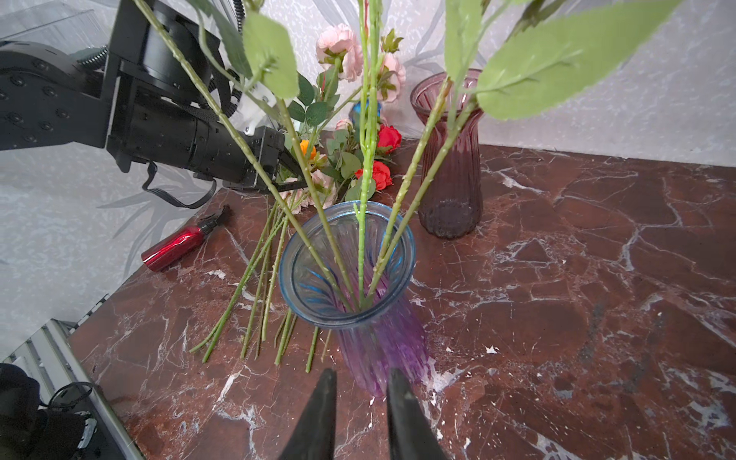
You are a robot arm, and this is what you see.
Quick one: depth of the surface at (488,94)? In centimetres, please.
roughly 11.3 cm
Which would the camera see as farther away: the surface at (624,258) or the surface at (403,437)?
the surface at (624,258)
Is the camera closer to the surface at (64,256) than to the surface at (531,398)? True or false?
false
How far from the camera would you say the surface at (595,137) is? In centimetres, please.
roughly 47.4 cm
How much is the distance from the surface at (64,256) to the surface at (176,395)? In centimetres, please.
roughly 43.0 cm
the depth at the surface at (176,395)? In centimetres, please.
roughly 38.7 cm
